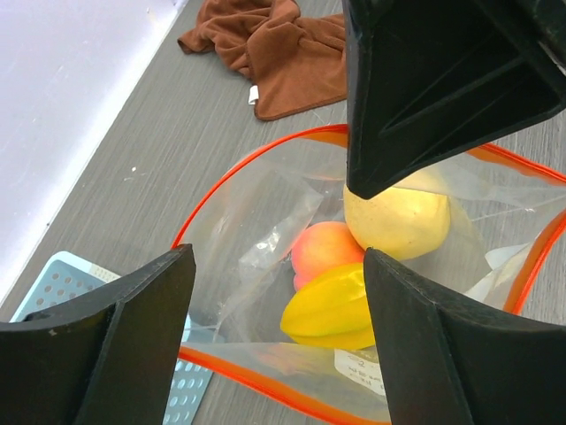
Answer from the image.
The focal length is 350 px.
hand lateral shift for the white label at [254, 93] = 0.041 m left
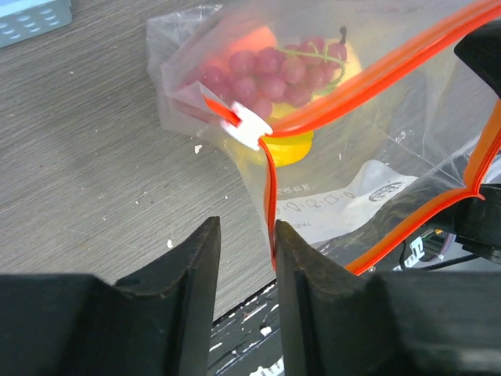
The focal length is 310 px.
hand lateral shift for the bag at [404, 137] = 0.214 m right
